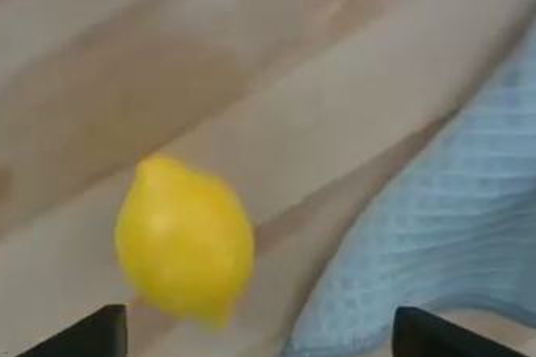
Before I do anything, I need to know how wide the small yellow lemon seen at (x=183, y=241) is. In metres, please. Tell me briefly.
=> Approximately 0.045 m.
Where along the depth axis is the grey waffle cloth seen at (x=528, y=186), counting from the camera? In metres, please. Tell me briefly.
=> Looks like 0.195 m.
Can you tell how far the small yellow lemon seen at (x=183, y=241) is from the camera? In metres, please. Tell me briefly.
=> Around 0.153 m.
